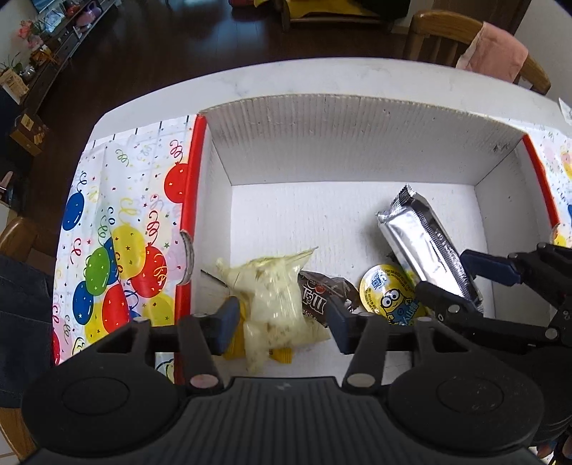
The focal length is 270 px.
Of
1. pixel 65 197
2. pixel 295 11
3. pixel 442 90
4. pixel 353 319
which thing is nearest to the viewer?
pixel 353 319

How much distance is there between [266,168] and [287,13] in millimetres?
1686

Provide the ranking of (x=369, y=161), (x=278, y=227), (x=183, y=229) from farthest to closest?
(x=278, y=227) → (x=369, y=161) → (x=183, y=229)

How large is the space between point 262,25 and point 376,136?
1.96m

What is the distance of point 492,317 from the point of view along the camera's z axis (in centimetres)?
20.6

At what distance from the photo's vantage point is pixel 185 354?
0.07m

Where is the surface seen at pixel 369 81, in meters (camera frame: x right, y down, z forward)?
(0.117, -0.212, 0.302)

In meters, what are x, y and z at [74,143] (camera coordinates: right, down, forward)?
(-1.344, -0.609, 1.253)

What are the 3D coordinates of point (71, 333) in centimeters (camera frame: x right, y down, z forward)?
(-24.2, 10.9, 22.0)

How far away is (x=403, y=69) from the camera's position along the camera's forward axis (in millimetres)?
311

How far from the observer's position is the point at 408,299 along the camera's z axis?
0.693ft

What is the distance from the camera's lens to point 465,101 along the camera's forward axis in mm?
292

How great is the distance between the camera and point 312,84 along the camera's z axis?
11.86 inches

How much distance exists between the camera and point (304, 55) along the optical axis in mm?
1330

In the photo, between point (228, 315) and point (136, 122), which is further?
point (136, 122)

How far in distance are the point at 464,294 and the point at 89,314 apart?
354 mm

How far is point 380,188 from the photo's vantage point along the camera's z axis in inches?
9.89

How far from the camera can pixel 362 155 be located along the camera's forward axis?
0.21 m

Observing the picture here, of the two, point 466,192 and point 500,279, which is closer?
point 500,279

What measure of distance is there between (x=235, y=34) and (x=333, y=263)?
195.8cm

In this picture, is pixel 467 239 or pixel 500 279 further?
pixel 467 239

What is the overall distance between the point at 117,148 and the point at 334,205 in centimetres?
26.6

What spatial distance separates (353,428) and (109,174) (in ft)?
1.06
